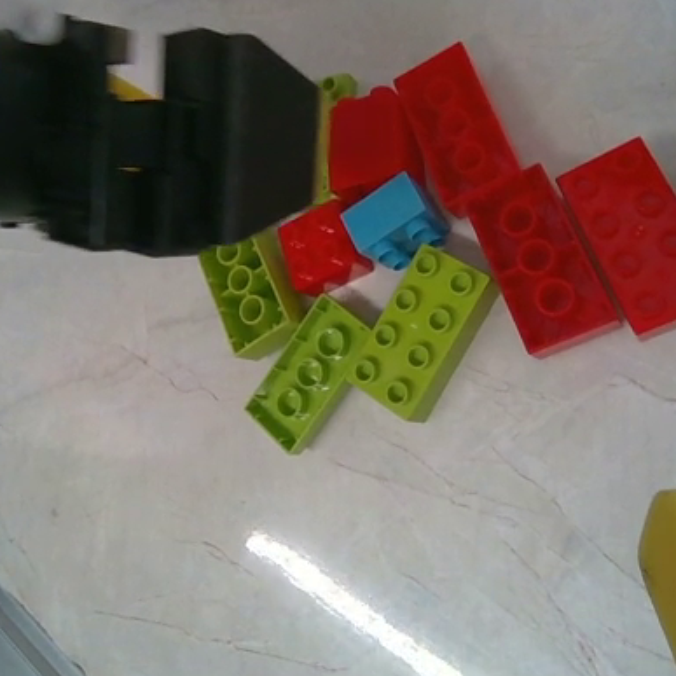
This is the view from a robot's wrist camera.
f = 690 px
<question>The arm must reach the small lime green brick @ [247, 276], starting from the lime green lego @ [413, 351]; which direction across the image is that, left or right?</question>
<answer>Left</answer>
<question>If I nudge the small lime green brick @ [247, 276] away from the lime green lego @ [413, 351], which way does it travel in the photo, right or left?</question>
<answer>Left</answer>
